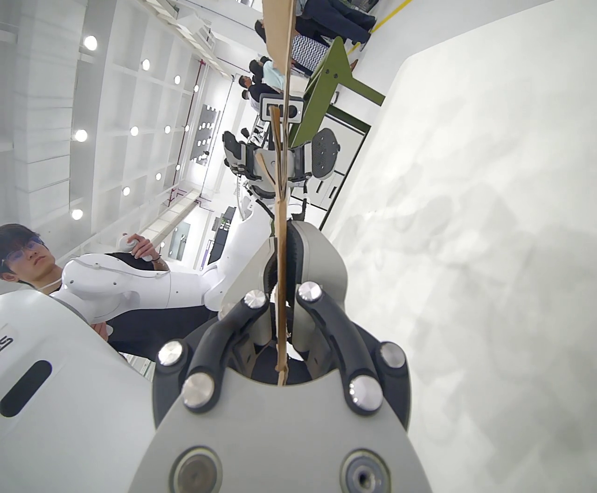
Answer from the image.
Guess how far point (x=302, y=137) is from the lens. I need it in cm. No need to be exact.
I'd say 65 centimeters.

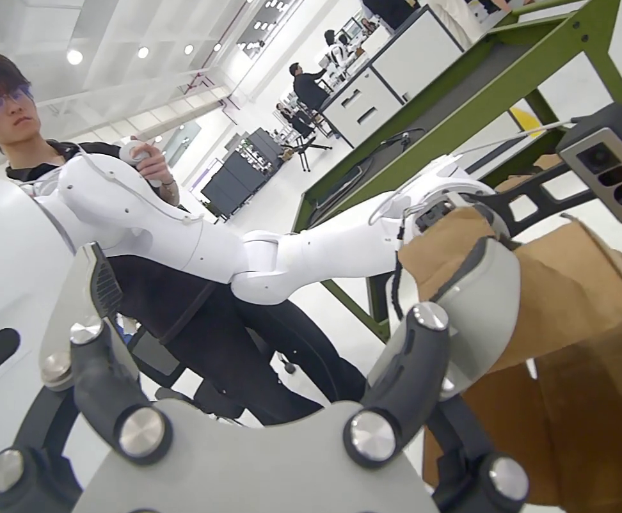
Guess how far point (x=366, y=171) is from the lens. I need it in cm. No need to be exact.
I'd say 81 centimeters.

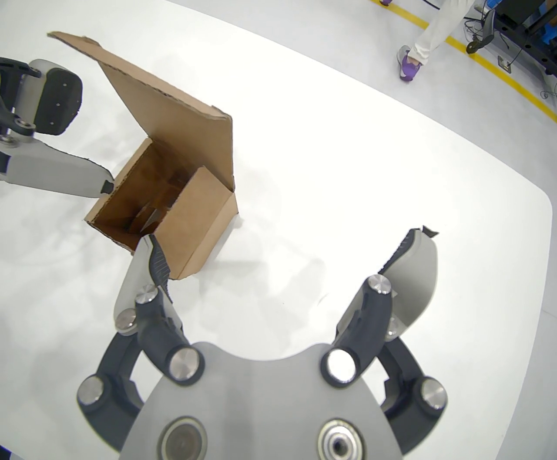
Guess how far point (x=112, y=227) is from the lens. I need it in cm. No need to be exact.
I'd say 17 centimeters.

